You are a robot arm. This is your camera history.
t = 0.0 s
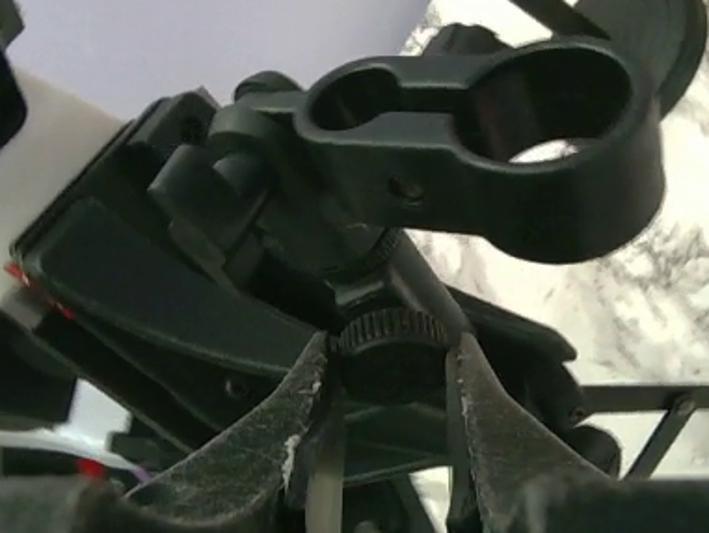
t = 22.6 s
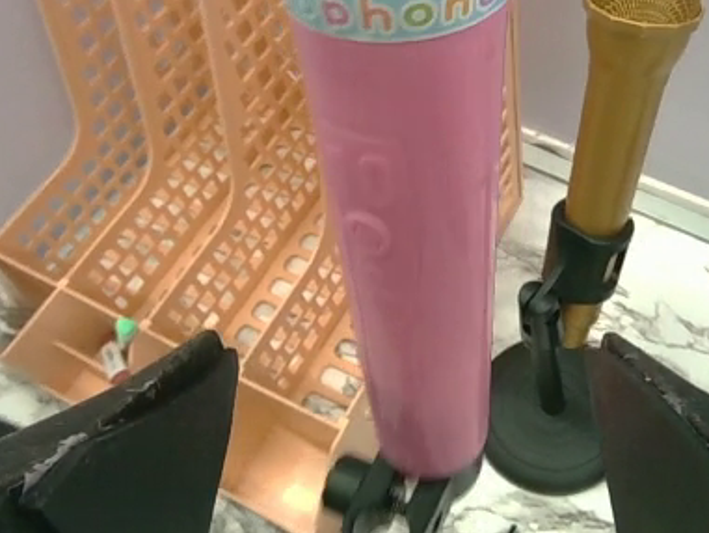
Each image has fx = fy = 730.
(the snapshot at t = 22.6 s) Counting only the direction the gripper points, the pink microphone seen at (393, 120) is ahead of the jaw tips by 0.6 centimeters.
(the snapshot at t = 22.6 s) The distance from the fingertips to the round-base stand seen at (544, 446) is 36.4 centimeters.
